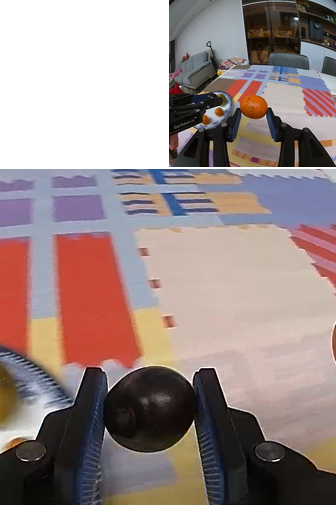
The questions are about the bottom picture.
would the dark plum near (151, 409) be more than 5.8 cm across
Answer yes or no.
no

